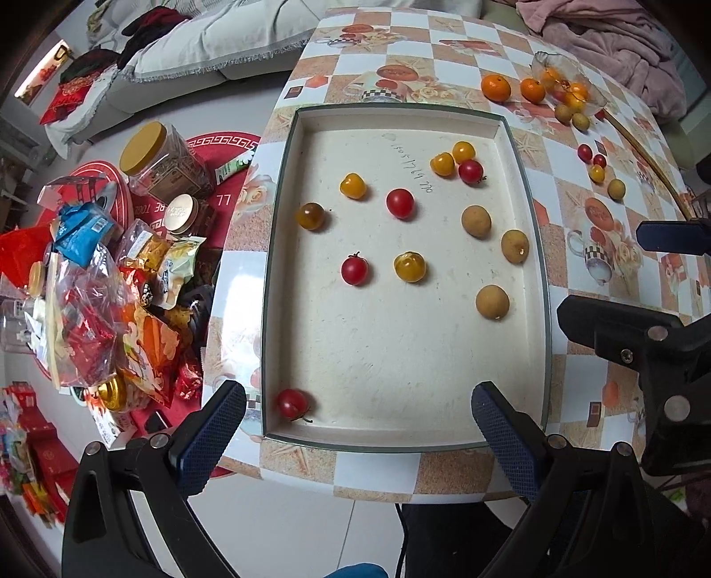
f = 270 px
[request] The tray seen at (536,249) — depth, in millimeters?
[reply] Its depth is about 184 mm.
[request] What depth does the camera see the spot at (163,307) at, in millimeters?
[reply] About 333 mm.
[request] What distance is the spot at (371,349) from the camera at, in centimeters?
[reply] Estimated at 20.8 cm.
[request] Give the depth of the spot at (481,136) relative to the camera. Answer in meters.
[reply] Around 0.233 m.
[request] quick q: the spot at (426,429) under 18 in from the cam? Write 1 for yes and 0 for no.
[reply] 1
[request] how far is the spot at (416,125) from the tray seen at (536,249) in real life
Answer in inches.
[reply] Around 6.7 in, point to point.
